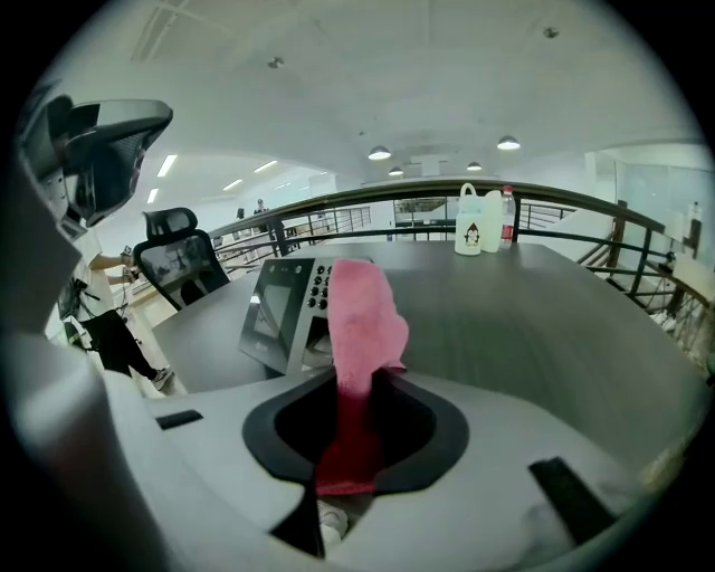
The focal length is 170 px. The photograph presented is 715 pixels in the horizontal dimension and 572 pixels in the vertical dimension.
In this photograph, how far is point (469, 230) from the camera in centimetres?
44.1

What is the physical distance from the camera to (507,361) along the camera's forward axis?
142 millimetres

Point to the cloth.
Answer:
(363,325)

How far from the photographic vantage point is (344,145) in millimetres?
4158

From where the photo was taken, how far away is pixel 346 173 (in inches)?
191.28

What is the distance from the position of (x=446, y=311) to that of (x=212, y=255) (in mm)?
1160

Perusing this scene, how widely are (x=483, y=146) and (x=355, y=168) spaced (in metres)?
4.299

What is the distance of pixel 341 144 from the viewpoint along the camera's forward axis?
399.2 cm

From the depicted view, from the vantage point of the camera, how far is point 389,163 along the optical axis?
5.404 m

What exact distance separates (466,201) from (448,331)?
16.48 inches

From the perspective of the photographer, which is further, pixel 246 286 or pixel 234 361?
pixel 246 286

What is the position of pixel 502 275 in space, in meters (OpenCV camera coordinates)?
(0.331, -0.020, 0.327)

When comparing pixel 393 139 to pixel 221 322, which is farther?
pixel 393 139

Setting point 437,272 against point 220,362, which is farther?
point 437,272

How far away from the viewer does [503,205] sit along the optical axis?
44.8cm

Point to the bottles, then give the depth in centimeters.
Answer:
(475, 220), 42.4 centimeters

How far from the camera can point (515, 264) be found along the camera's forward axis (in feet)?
1.215

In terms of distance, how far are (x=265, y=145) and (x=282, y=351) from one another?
3460 millimetres

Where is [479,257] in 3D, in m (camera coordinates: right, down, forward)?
(0.364, -0.080, 0.449)
